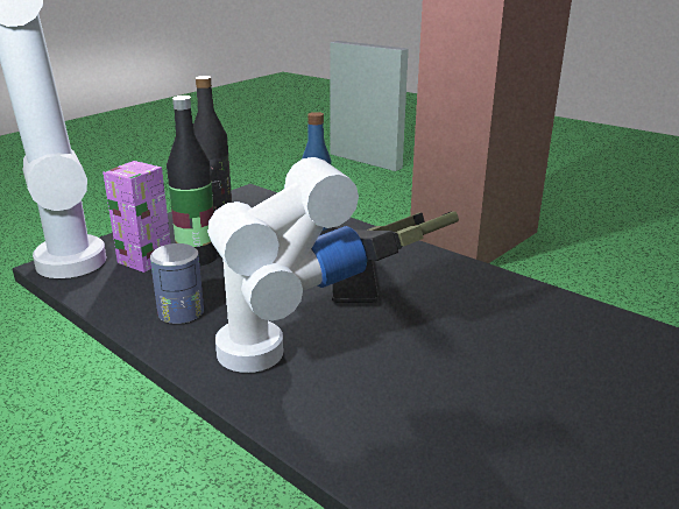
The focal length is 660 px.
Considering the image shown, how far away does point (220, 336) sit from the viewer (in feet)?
3.065

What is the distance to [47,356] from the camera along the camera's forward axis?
8.059 feet

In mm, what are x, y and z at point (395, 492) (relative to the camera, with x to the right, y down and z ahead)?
(60, 257, 729)

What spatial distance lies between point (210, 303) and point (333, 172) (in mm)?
359

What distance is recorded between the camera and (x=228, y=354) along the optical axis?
0.904 meters

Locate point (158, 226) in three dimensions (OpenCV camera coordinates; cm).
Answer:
(-32.7, -5.1, 118.4)

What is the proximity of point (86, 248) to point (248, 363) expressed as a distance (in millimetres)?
472

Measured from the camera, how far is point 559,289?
1137 millimetres

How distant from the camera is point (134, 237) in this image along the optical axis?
1.155m

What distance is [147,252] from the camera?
117.4 cm

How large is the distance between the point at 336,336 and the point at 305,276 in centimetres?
15.4

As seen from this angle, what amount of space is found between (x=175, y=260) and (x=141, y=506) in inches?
44.78

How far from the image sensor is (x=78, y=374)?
2362 millimetres

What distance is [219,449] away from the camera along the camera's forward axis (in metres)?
2.037

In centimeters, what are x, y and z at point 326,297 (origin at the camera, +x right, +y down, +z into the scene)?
(-2.2, 7.1, 110.5)

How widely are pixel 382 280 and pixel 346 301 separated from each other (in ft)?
0.334

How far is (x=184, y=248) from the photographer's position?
1.017 meters

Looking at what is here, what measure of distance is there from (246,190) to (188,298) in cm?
59.0
